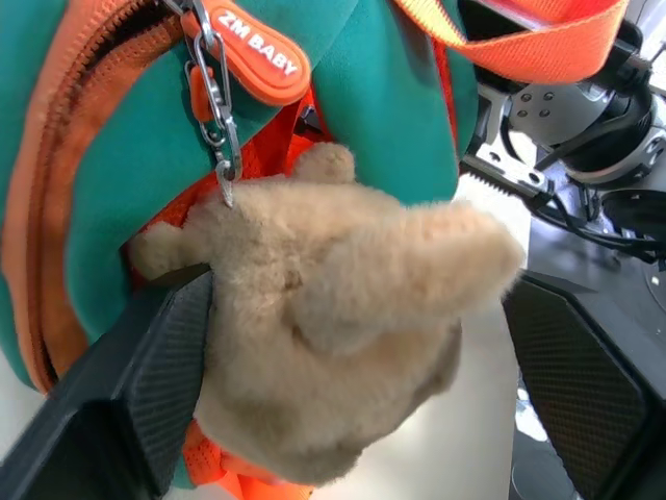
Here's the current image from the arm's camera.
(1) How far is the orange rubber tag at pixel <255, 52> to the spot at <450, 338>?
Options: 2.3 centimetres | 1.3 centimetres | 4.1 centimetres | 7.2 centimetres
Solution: 7.2 centimetres
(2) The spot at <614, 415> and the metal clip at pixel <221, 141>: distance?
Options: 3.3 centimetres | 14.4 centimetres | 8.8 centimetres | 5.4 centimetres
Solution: 8.8 centimetres
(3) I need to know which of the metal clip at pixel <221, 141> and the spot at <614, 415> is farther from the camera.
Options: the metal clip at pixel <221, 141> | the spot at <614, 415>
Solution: the metal clip at pixel <221, 141>
